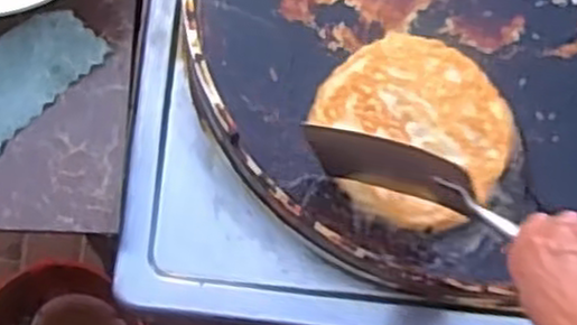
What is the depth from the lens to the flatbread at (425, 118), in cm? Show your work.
Edges: (342, 63), (462, 221)
Actual size across the line of sight: about 17.7 cm
Apparent size = sqrt((462 - 342)^2 + (221 - 63)^2) = 198 px
Focal length: about 820 px
Distance = focal length * actual size / apparent size = 820 * 17.7 / 198 = 73.3 cm
